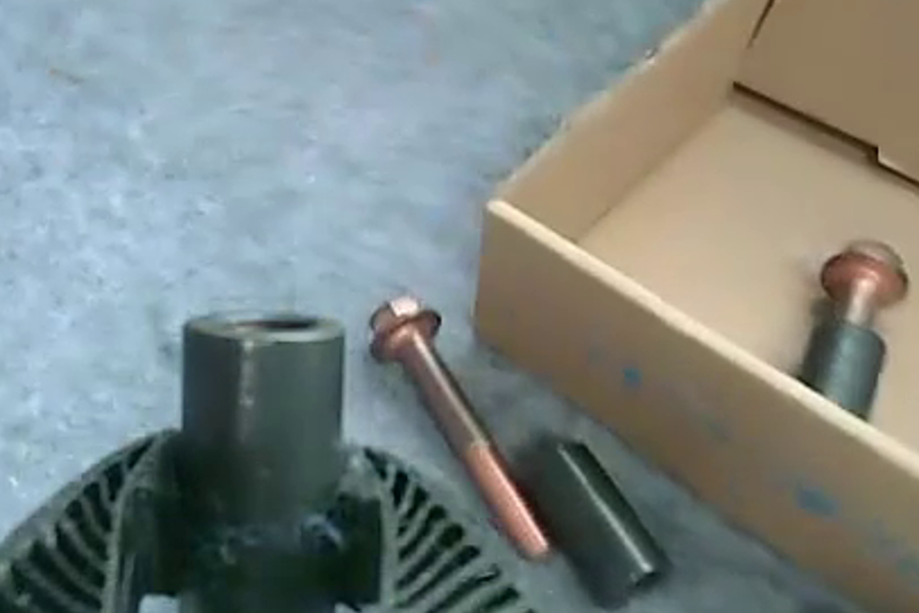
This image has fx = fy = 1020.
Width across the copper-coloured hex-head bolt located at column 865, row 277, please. 0.021 m
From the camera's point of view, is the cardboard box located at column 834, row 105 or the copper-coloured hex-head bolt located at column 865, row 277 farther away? The cardboard box
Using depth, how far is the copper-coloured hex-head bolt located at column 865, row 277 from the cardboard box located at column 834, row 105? 0.075 m
